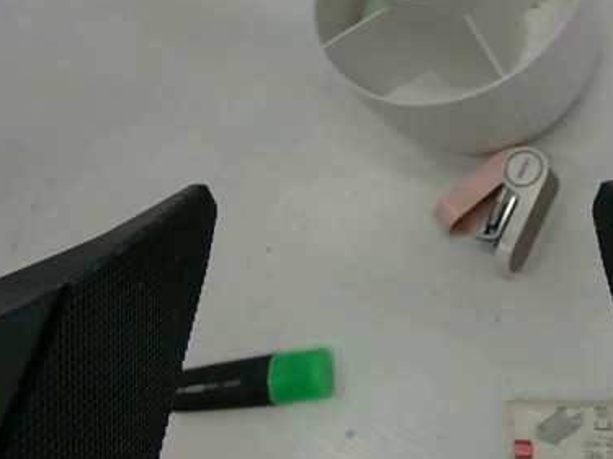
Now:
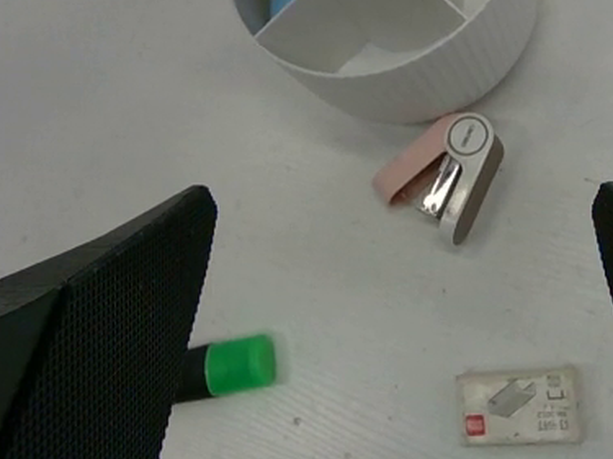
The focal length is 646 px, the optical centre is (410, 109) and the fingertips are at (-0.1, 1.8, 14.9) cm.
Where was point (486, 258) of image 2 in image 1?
[539, 289]
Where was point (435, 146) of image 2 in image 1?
[494, 177]
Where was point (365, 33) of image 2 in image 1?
[433, 65]
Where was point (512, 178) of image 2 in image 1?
[566, 213]
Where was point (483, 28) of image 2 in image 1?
[543, 68]
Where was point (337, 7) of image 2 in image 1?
[407, 38]
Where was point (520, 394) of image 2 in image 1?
[569, 422]
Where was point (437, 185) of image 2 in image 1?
[494, 215]
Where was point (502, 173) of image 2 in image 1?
[557, 208]
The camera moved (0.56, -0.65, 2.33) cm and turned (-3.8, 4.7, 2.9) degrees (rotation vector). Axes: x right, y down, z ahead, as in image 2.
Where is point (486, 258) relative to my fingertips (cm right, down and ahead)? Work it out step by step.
In image 1: (539, 289)
Lens distortion: small
Without the rotation = (539, 289) rotated by (3.8, -4.7, -2.9) degrees = (491, 236)
Disparity in y = 236 - 258 = -22 px
Pixels from centre = 236 - 109 = 127 px
Depth = (focal length * move down - pixels from centre * move ahead) / disparity = (646 * (-0.65) - 127 * 2.33) / (-22) = (-419.9 - 295.91) / (-22) = -715.81 / (-22) = 32.5 cm
Right of the camera = (x - centre x) * depth / focal length = (486 - 410) * 32.5 / 646 = 3.8 cm
Down from the camera = (y - centre y) * depth / focal length = (258 - 109) * 32.5 / 646 = 7.5 cm
From the fingertips = (right, down, depth) - fingertips = (3.8, 7.5, 32.5) - (-0.1, 1.8, 14.9) = (3.9, 5.7, 17.6) cm
Is that point where the fingertips would close? no
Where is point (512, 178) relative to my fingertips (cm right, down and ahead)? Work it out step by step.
In image 1: (566, 213)
Lens distortion: small
Without the rotation = (566, 213) rotated by (3.8, -4.7, -2.9) degrees = (514, 162)
Disparity in y = 162 - 178 = -16 px
Pixels from centre = 162 - 109 = 53 px
Depth = (focal length * move down - pixels from centre * move ahead) / disparity = (646 * (-0.65) - 53 * 2.33) / (-16) = (-419.9 - 123.49) / (-16) = -543.39 / (-16) = 34.0 cm
Right of the camera = (x - centre x) * depth / focal length = (512 - 410) * 34.0 / 646 = 5.4 cm
Down from the camera = (y - centre y) * depth / focal length = (178 - 109) * 34.0 / 646 = 3.6 cm
From the fingertips = (right, down, depth) - fingertips = (5.4, 3.6, 34.0) - (-0.1, 1.8, 14.9) = (5.5, 1.8, 19.1) cm
Is that point where the fingertips would close? no
